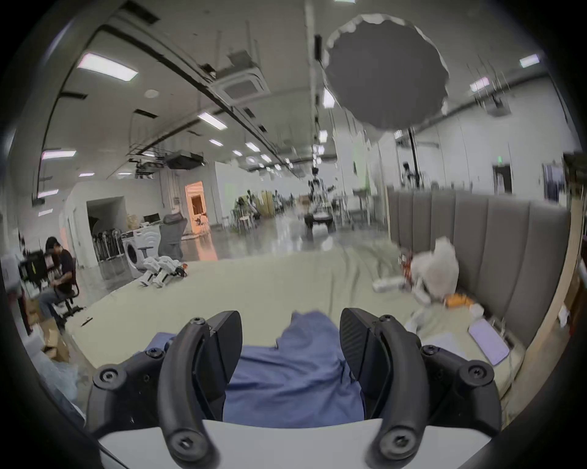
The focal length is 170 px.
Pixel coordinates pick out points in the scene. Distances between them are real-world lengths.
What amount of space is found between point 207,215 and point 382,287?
753.8 cm

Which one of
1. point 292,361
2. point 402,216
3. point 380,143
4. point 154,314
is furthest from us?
point 380,143

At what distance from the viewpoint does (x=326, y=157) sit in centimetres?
676.6

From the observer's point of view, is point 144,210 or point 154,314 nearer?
point 154,314

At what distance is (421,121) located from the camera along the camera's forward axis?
2.591ft

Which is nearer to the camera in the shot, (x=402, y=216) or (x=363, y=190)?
(x=402, y=216)

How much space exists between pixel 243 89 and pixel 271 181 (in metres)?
4.670

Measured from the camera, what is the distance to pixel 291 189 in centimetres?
705.5

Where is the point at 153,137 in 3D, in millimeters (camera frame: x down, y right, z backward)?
(-3945, -5671, -4796)

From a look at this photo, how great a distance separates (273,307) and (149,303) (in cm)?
69.1

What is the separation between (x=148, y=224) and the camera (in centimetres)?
232.1

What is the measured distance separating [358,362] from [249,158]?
8140 millimetres

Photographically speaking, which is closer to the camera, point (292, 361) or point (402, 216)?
point (292, 361)

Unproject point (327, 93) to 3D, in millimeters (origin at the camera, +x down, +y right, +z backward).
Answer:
(-3565, 846, -3394)

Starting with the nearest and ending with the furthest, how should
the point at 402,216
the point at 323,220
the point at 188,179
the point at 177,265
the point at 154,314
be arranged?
the point at 154,314, the point at 402,216, the point at 177,265, the point at 323,220, the point at 188,179

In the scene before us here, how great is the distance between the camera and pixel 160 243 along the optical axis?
77.56 inches

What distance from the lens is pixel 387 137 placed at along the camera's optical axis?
93.33 inches

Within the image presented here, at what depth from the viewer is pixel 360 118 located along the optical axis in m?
1.013

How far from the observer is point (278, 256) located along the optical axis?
1195 mm

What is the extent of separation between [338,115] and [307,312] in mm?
6824

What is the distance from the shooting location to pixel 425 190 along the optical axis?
65.9 centimetres

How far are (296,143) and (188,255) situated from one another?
6458mm

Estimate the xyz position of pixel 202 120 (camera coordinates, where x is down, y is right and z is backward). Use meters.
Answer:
(-3.412, -2.723, -3.977)
